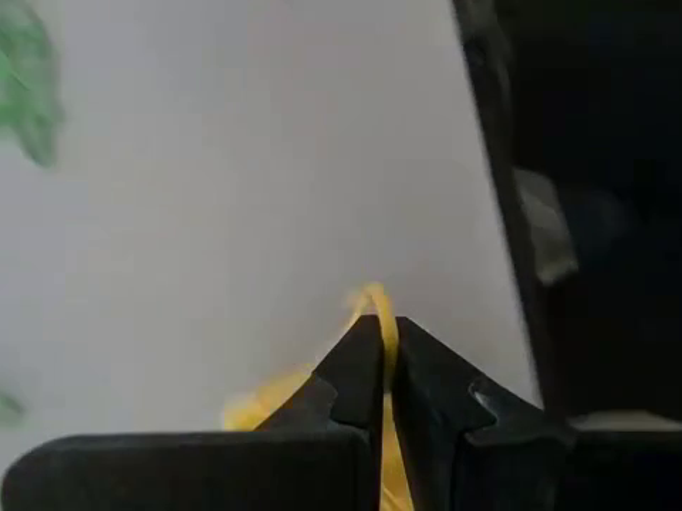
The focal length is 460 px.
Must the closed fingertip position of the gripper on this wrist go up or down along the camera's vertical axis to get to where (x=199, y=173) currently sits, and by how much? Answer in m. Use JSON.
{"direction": "up", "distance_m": 0.075}

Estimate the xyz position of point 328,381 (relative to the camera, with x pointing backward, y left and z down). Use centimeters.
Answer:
(-7.2, 0.2, 2.0)

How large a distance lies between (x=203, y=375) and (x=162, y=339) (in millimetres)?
34

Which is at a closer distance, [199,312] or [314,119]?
[199,312]

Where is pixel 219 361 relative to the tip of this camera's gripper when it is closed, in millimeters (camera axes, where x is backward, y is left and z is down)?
(-172, 85, 45)

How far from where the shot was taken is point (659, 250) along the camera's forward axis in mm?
333

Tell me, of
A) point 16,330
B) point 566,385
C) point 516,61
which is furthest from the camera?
point 516,61

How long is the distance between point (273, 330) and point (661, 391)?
0.264 metres

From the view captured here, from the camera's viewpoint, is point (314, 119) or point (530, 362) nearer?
point (530, 362)

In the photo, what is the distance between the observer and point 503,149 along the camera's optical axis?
1.113 ft

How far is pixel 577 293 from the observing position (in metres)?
0.318

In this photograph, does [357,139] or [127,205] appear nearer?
[127,205]

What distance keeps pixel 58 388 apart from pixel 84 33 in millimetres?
244

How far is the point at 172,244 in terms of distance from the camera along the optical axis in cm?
29.6

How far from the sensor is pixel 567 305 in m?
0.314

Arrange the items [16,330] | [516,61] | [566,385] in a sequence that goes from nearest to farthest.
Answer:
[16,330], [566,385], [516,61]

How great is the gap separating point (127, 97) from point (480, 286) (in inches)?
10.85

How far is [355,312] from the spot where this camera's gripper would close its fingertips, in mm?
189

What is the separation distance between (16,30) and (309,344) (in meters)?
0.299

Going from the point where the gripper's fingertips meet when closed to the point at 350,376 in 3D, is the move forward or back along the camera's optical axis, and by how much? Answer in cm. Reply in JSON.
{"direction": "back", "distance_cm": 3.5}

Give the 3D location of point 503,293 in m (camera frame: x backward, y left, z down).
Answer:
(-0.312, -0.110, 0.026)

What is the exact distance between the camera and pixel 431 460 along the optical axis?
71 millimetres

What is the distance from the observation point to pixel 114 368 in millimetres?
274

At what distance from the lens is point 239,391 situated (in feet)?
0.912

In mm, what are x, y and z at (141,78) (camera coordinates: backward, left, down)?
(-322, 140, -124)

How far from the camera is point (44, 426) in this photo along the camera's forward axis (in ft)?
0.860

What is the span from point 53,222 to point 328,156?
7.24 inches
